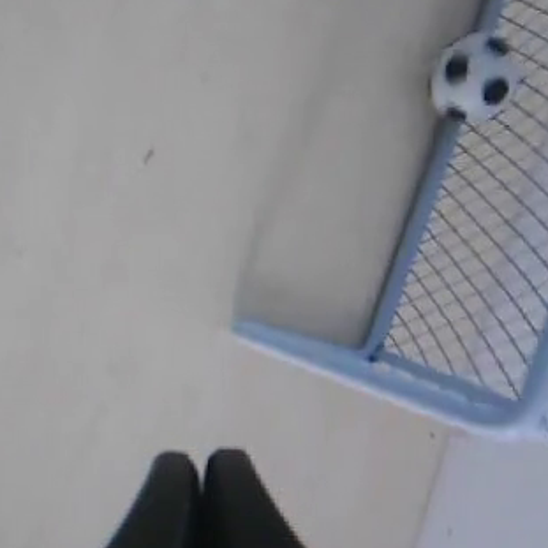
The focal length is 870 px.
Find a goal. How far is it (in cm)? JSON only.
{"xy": [390, 374], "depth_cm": 29.1}
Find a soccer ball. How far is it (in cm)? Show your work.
Location: (473, 78)
Opposite edges: (449, 115), (499, 37)
Apparent size = √((499 - 449)² + (115 - 37)²) = 93 px
Actual size ≈ 4.0 cm
Distance from the camera = focal length · actual size / apparent size = 870 · 4.0 / 93 = 37.4 cm
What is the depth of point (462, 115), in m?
0.390
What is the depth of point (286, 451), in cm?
36.9
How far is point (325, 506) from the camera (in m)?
0.394
